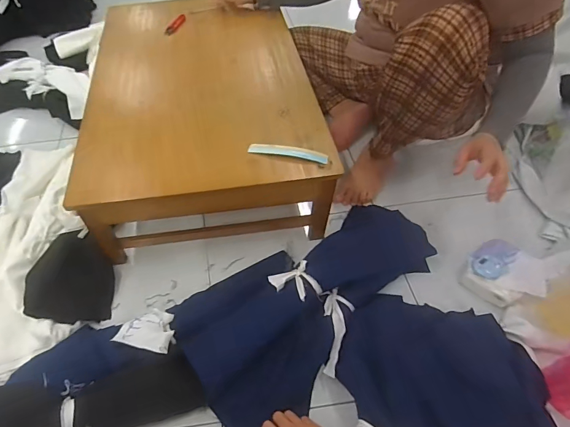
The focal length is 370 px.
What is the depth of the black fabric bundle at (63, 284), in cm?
76.8
